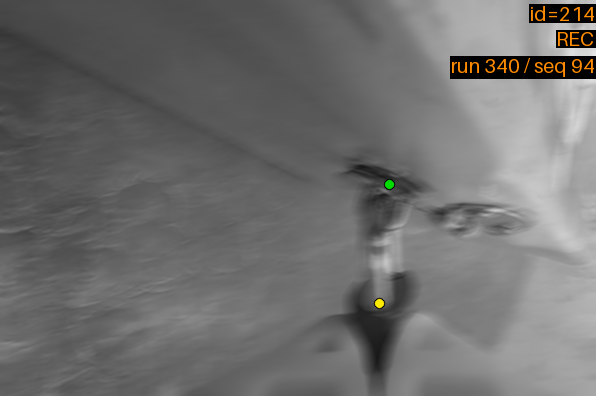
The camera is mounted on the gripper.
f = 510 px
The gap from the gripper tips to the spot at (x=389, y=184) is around 3.0 centimetres.
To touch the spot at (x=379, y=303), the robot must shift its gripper 0.0 centimetres to the right, 1.1 centimetres up and 0.0 centimetres back.
